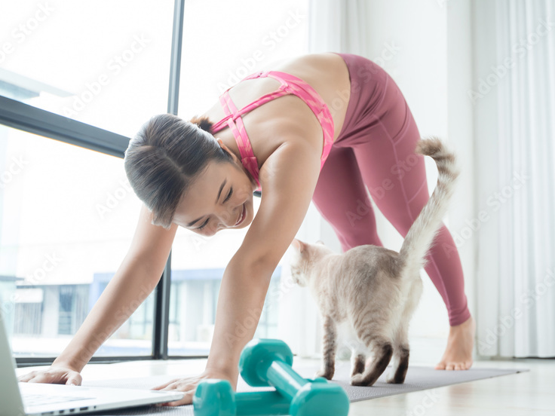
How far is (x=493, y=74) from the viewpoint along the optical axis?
3309 mm

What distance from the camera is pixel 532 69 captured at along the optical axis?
125 inches

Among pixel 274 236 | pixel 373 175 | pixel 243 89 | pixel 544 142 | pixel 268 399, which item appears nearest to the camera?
pixel 268 399

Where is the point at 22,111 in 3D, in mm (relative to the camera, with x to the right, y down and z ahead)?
(-846, -320, 1966)

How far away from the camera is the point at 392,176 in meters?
1.76

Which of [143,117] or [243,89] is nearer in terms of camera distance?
[243,89]

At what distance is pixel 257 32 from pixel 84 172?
126 cm

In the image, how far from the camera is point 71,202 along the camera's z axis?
8.24 feet

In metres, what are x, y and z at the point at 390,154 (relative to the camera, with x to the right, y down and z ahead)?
(0.34, -0.16, 1.75)

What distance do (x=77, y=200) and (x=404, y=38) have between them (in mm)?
1996

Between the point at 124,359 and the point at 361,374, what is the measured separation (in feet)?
4.89

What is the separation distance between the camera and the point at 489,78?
332cm

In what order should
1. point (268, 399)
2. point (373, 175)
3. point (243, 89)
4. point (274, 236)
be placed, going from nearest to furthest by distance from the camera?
point (268, 399) → point (274, 236) → point (243, 89) → point (373, 175)

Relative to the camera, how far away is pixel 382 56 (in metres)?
3.39

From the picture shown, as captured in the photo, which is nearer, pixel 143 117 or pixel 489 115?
pixel 143 117

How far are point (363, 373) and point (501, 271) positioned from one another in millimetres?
2047

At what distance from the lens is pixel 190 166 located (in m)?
1.13

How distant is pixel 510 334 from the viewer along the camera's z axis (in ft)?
10.1

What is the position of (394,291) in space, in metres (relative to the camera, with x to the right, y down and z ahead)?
(0.29, 0.20, 1.40)

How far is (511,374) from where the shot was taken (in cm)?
184

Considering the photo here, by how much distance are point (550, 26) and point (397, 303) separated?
2475mm

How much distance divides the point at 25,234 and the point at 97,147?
46cm

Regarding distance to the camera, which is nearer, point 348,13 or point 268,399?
point 268,399
